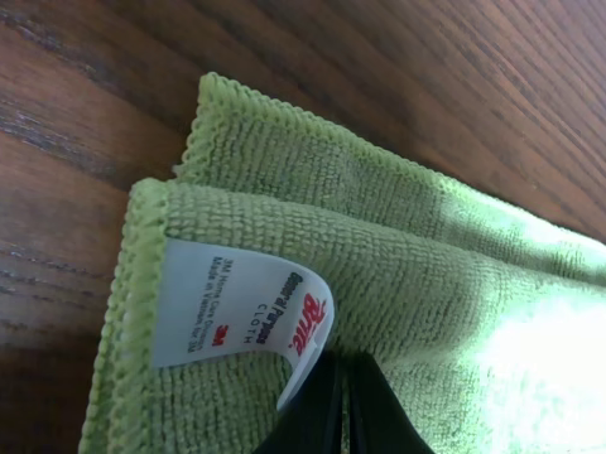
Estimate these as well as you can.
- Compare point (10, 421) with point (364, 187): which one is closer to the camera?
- Point (10, 421).
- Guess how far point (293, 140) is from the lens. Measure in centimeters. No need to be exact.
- 9 centimeters.
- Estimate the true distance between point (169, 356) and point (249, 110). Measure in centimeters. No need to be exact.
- 5 centimeters.
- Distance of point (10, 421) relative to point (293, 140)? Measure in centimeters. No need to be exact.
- 7 centimeters.
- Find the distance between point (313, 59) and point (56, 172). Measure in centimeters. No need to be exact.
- 6 centimeters.
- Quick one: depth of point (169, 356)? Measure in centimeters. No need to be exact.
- 8 centimeters.
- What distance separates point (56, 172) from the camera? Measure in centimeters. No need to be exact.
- 8 centimeters.
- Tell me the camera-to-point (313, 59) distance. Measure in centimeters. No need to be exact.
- 10 centimeters.
